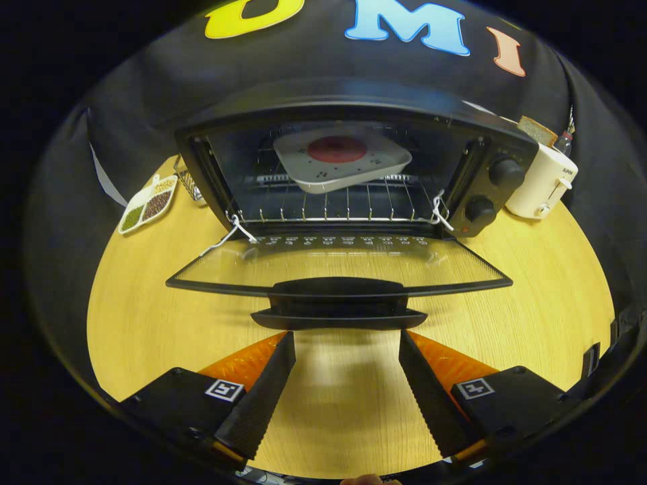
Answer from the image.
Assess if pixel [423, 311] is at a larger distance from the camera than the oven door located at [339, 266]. no
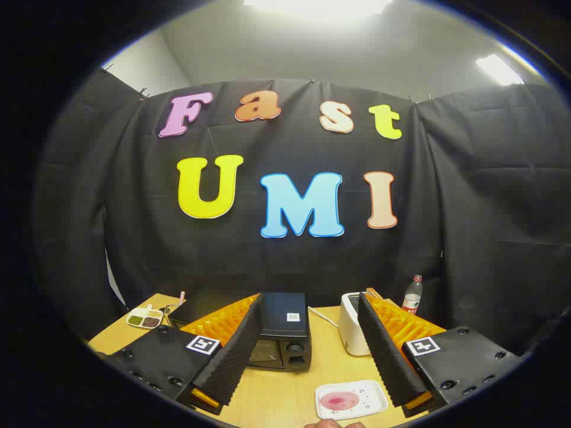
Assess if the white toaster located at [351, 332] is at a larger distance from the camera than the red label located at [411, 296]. no
